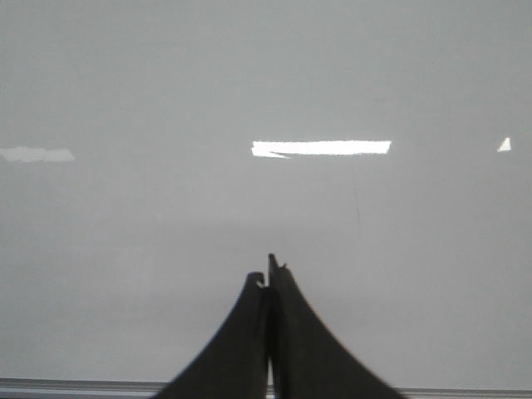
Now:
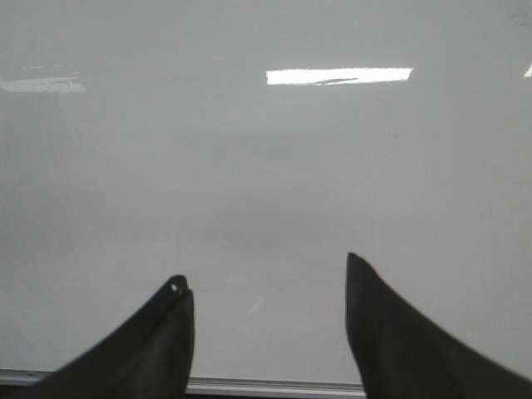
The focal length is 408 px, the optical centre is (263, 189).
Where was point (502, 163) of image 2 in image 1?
[484, 128]
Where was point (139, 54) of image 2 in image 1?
[115, 23]
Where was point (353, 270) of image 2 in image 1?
on the gripper
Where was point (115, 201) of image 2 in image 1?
[79, 175]
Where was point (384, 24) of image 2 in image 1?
out of view
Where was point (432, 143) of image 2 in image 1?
[411, 108]
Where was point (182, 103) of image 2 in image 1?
[157, 71]
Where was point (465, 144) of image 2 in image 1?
[445, 109]
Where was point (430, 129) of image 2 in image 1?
[408, 94]
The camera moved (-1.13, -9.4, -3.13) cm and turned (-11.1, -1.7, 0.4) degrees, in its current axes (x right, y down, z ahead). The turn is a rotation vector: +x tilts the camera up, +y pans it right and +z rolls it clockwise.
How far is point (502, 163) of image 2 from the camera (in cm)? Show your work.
Match in image 1: (484, 128)
Lens distortion: small
With the camera's turn undone = (484, 128) rotated by (11.1, 1.7, -0.4) degrees = (511, 40)
Shift in y = 40 - 163 = -123 px
Pixels from centre = 40 - 189 = -149 px
Depth = (focal length * move down - pixels from centre * move ahead) / shift = (408 * (-9.4) - (-149) * (-3.13)) / (-123) = (-3835.2 - 466.37) / (-123) = -4301.57 / (-123) = 35.0 cm
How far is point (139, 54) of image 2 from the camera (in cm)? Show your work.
Match in image 1: (115, 23)
Lens distortion: small
With the camera's turn undone = (115, 23) rotated by (11.1, 1.7, -0.4) degrees = (112, -75)
Shift in y = -75 - 54 = -129 px
Pixels from centre = -75 - 189 = -264 px
Depth = (focal length * move down - pixels from centre * move ahead) / shift = (408 * (-9.4) - (-264) * (-3.13)) / (-129) = (-3835.2 - 826.32) / (-129) = -4661.52 / (-129) = 36.1 cm
